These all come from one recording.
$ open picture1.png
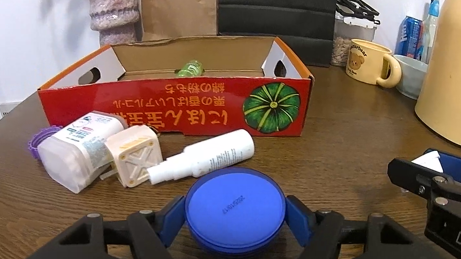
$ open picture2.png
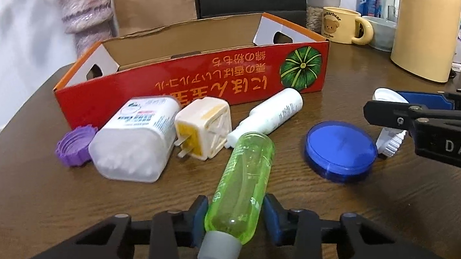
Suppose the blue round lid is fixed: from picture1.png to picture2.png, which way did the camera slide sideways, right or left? left
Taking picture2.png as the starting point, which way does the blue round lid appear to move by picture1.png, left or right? left
